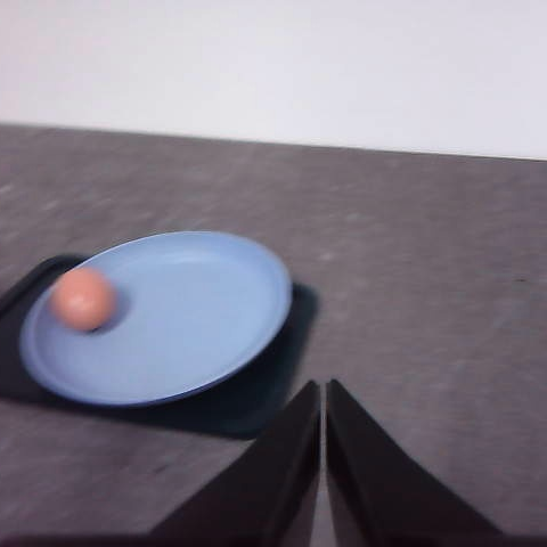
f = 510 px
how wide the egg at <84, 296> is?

Close to 5.1 cm.

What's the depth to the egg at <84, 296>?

39.9 cm, roughly.

